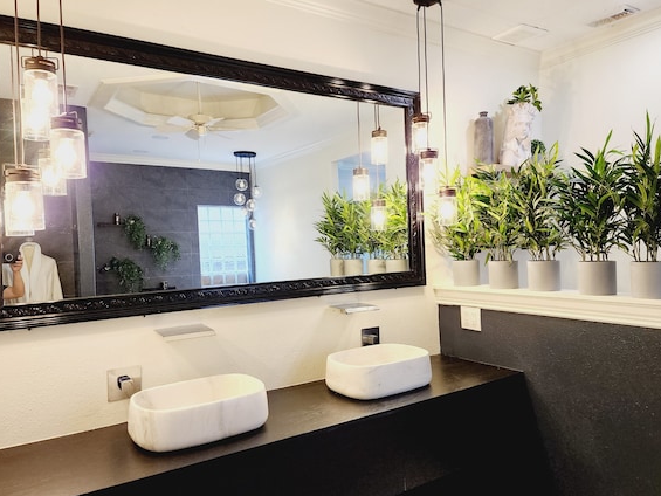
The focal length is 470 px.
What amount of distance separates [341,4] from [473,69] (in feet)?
3.07

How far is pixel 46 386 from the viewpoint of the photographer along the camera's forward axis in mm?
1579

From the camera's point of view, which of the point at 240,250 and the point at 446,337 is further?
the point at 446,337

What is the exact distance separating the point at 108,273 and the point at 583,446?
6.54 ft

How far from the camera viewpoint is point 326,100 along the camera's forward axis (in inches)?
86.6

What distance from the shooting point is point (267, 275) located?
200 centimetres

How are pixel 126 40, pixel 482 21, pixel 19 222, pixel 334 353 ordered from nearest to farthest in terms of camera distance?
pixel 19 222
pixel 126 40
pixel 334 353
pixel 482 21

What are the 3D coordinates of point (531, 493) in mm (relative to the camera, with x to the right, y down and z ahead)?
(925, 1128, 2134)

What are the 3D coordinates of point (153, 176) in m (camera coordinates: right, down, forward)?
(-0.68, -0.28, 1.79)

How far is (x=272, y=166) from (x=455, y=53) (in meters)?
1.34

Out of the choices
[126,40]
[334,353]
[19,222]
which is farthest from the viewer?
[334,353]

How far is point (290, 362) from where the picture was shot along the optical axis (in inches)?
81.7

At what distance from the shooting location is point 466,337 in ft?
7.87

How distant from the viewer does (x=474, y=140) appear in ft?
8.67

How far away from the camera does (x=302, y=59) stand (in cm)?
211

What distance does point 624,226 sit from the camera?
1.78m

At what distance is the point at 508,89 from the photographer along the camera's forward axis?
2835 millimetres

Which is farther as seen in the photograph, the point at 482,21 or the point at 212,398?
the point at 482,21

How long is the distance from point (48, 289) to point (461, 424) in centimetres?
164

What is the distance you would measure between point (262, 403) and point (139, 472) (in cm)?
42

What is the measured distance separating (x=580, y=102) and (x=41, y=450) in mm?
3173

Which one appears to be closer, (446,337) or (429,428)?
(429,428)

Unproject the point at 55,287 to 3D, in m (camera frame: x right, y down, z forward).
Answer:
(-0.93, 0.13, 1.58)
